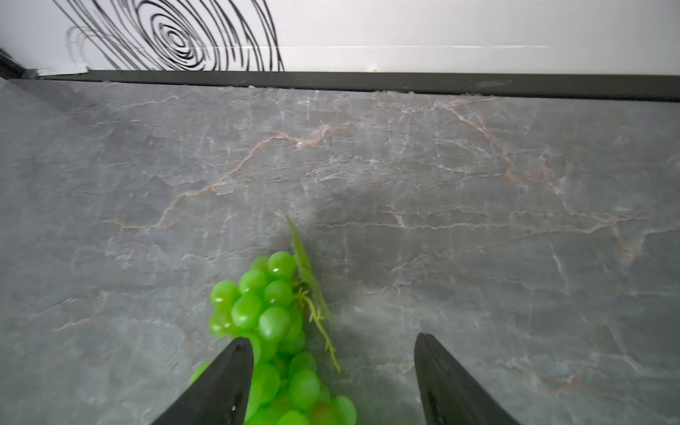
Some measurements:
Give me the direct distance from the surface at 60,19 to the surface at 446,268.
~22.5 inches.
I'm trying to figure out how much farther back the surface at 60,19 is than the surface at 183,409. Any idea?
~10.7 inches.
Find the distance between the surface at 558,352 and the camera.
~5.5 inches.
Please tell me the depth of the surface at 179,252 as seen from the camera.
~8.8 inches.
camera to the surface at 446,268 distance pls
~6.6 inches.
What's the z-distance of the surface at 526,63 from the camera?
~8.2 inches.
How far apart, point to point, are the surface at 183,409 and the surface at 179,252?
~7.7 inches.
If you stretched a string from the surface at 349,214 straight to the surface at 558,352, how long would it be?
~6.0 inches.
